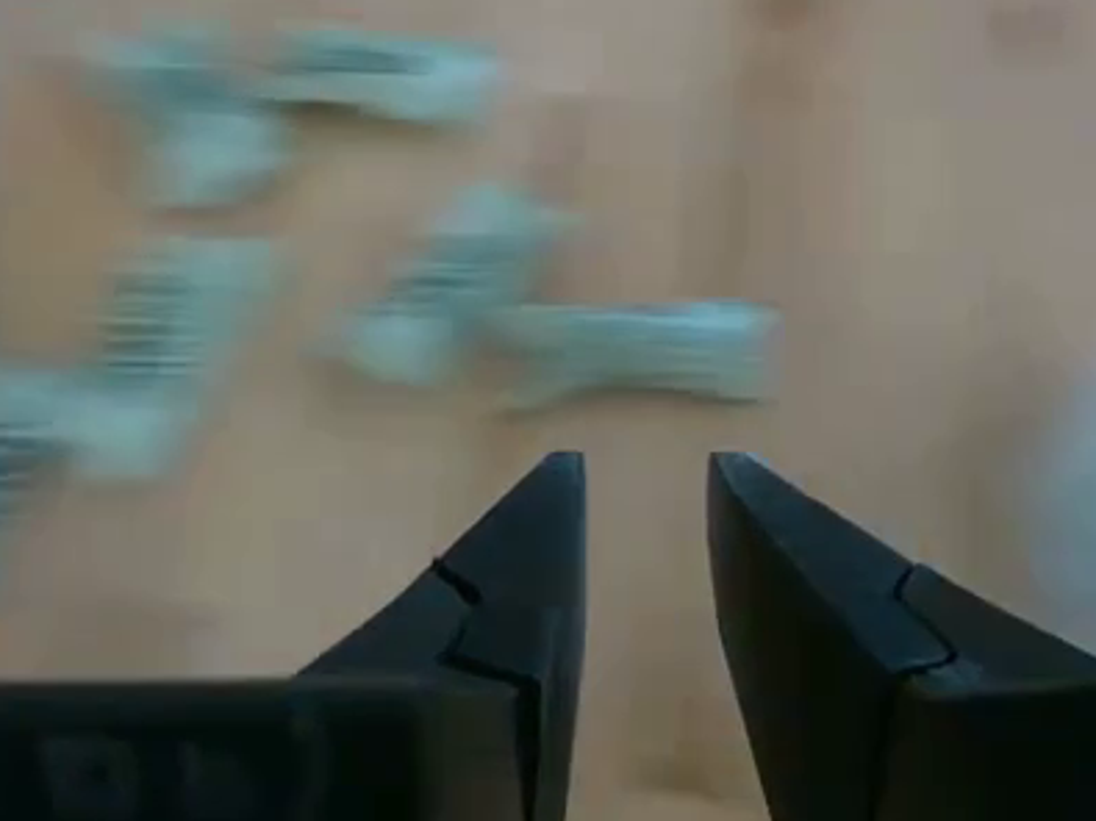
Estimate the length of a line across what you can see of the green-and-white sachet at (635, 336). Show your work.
Real size: about 1.7 cm
Endpoints: (635, 307), (636, 387)
Size in pixels = sqrt((636 - 635)^2 + (387 - 307)^2) = 80 px
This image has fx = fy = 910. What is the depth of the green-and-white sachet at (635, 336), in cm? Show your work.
Depth = focal length * real size / size in pixels = 910 * 1.7 / 80 = 19.3 cm
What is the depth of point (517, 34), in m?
0.237
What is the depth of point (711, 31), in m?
0.239
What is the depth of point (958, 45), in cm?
24.0
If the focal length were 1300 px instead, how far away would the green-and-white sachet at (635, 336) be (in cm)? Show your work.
Depth = focal length * real size / size in pixels = 1300 * 1.7 / 80 = 27.6 cm
